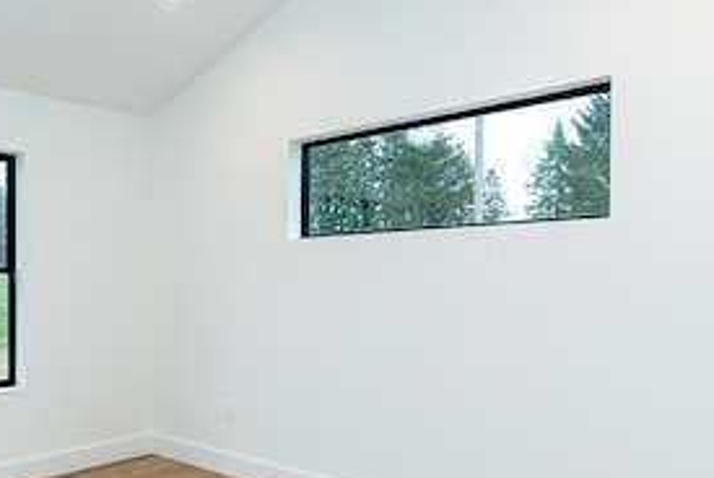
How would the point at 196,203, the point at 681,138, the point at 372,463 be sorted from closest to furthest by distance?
the point at 681,138
the point at 372,463
the point at 196,203

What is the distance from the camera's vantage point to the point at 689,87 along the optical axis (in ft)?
10.1

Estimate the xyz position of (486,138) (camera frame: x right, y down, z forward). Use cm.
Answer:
(56, -48, 361)

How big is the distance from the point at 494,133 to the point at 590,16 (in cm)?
62

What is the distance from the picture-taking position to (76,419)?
4.18m

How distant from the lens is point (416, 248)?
145 inches

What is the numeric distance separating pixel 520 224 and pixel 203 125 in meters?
2.14

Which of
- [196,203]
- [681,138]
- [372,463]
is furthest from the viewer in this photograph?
[196,203]

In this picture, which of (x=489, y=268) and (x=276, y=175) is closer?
(x=489, y=268)

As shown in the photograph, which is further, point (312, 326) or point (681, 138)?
point (312, 326)

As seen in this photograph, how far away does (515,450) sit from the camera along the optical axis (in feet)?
11.1

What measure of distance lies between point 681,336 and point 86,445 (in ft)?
10.9

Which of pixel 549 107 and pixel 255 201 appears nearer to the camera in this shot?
pixel 549 107

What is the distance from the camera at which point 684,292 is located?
307 cm

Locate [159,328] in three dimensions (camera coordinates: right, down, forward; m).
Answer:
(-1.44, 0.65, 4.75)

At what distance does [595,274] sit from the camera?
128 inches

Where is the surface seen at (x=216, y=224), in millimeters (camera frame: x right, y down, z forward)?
(-944, -92, 4433)

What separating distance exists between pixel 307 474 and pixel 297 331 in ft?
2.67

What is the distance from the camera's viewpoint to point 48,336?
4026 millimetres

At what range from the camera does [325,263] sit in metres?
3.96

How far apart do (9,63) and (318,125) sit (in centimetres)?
182

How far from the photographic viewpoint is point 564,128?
3430mm

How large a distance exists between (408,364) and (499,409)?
18.8 inches
